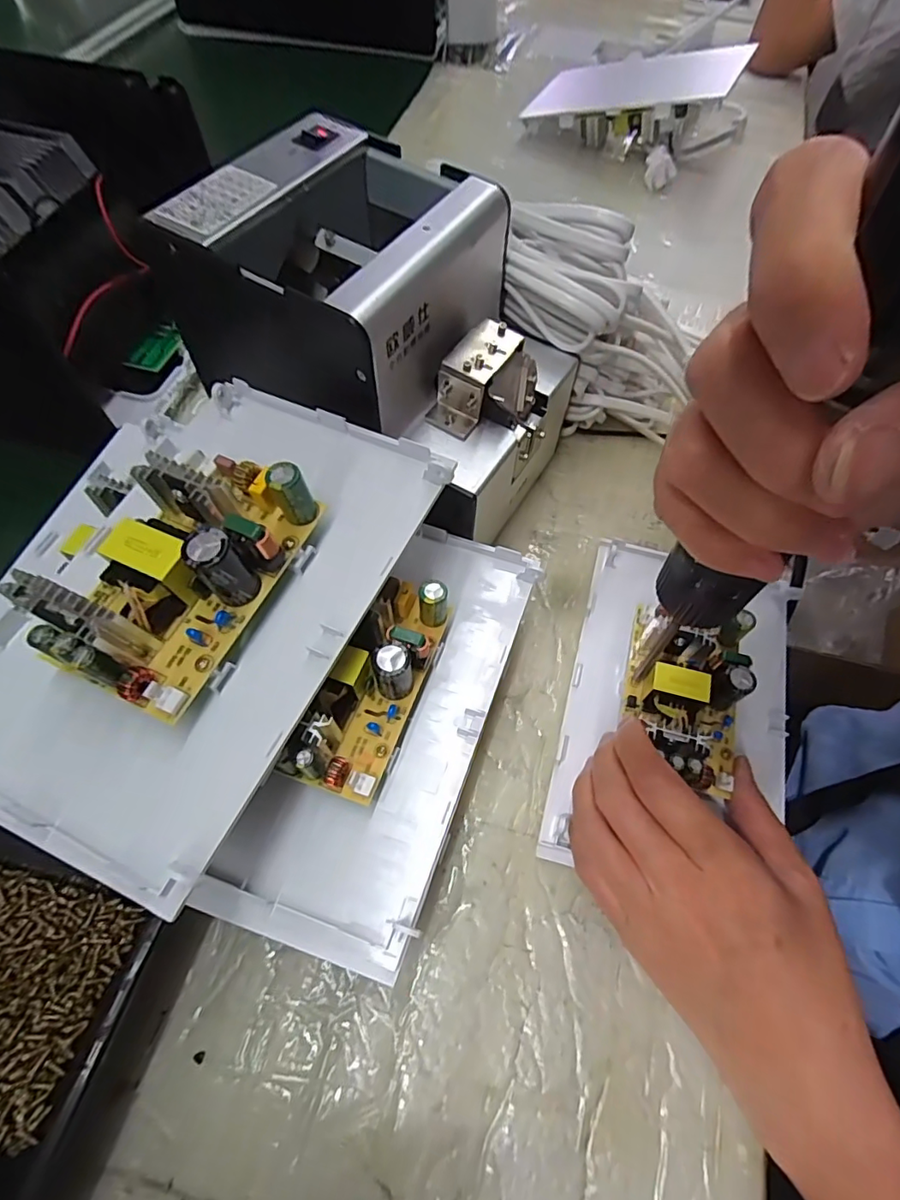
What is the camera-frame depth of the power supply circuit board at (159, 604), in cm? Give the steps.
Edge pixels: (288, 462), (107, 690)
True span across the view ≈ 10.5 cm
Span in the image = √((288 − 107)² + (690 − 462)²) = 291 px
Focal length ≈ 530 px
Depth = focal length × true span / span in the image = 530 × 10.5 / 291 = 19.1 cm
